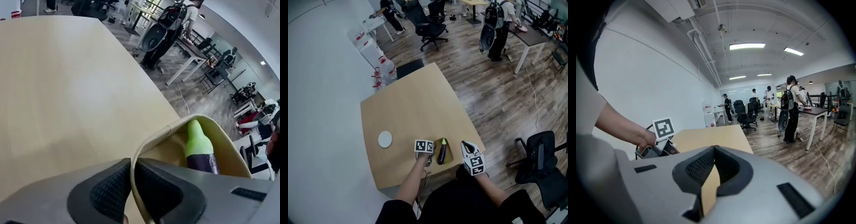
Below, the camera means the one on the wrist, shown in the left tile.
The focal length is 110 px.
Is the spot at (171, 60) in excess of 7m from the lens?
no
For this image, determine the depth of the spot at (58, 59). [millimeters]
About 268mm.
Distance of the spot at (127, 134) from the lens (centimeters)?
It's roughly 26.9cm from the lens.
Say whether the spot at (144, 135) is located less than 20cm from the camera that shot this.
no
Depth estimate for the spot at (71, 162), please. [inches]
7.0in from the camera.
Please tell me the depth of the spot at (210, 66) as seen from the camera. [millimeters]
I'd say 3573mm.
